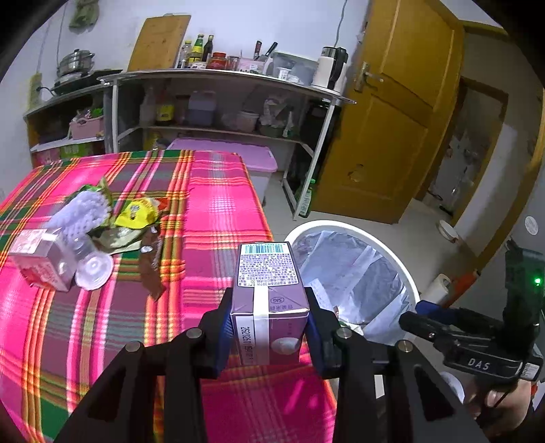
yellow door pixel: column 392, row 130
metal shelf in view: Yes
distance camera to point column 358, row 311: 39.9 centimeters
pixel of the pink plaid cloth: column 211, row 218
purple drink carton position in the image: column 267, row 296
